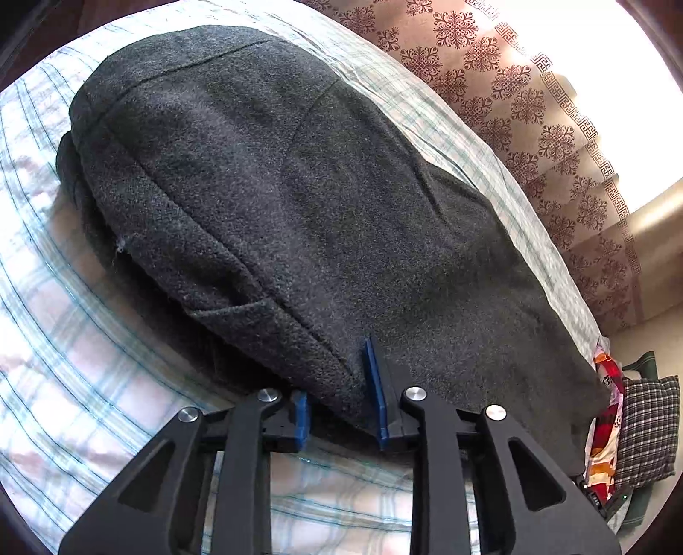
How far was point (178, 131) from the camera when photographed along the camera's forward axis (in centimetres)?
6.7

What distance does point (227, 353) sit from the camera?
0.09 m

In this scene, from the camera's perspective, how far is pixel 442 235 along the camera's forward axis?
17.1 centimetres

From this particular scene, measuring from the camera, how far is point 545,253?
39.9 centimetres

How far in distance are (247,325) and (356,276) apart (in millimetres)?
63

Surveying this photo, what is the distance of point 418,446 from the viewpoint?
59 millimetres

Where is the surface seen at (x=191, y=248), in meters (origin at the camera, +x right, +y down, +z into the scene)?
(-0.042, -0.009, 0.067)

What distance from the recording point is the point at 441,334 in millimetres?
147

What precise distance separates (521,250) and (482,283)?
0.775 feet

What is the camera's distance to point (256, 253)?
0.255ft

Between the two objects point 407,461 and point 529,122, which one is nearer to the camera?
point 407,461

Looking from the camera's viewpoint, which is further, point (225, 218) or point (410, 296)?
point (410, 296)

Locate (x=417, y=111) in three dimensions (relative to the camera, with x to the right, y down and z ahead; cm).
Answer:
(11.1, -23.5, 30.1)

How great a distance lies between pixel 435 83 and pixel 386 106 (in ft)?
1.51

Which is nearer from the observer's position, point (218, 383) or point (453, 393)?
point (218, 383)

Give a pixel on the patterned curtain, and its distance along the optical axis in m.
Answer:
[534,128], 0.501 m

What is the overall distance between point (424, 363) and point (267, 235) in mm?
104

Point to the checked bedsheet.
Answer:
[77,342]

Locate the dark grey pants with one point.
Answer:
(325,222)

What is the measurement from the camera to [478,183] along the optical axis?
0.32m
